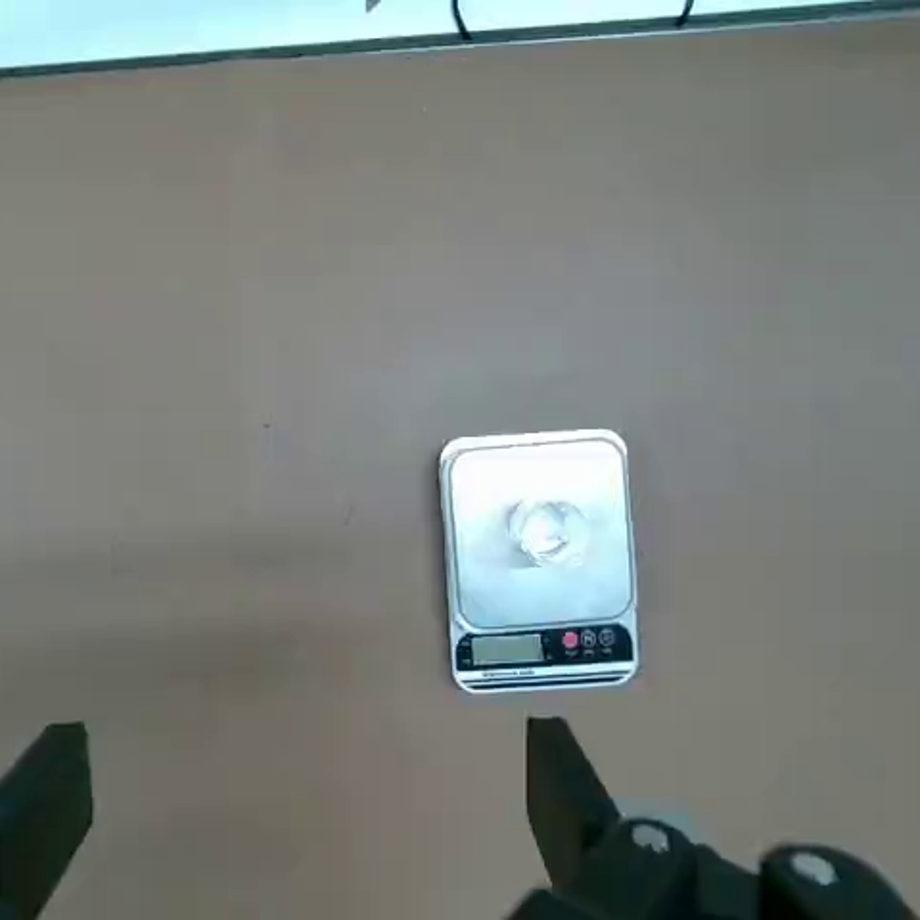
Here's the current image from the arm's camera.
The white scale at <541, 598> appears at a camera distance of 57.7 cm.
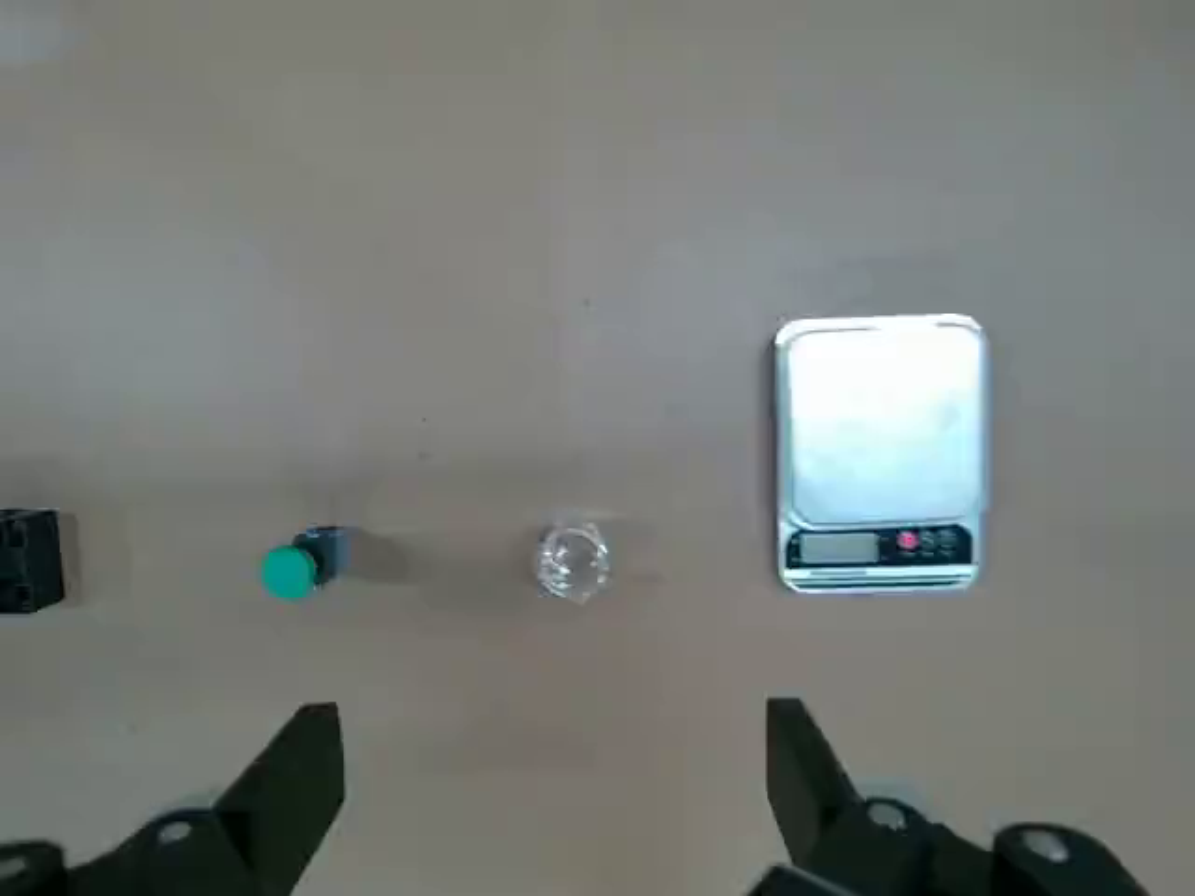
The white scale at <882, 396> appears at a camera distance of 51.3 cm.
